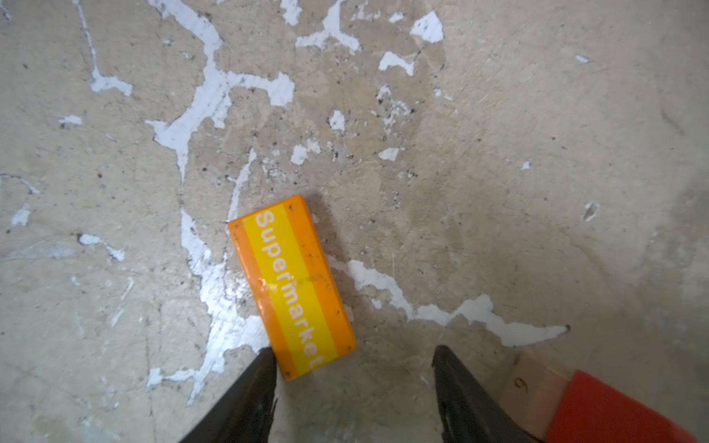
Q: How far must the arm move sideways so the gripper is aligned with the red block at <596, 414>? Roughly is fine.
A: 0.08 m right
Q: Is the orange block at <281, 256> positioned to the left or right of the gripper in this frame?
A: left
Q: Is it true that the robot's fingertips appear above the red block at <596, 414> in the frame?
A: yes
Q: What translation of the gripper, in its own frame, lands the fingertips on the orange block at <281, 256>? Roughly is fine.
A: 0.02 m left; 0.04 m up; 0.01 m forward
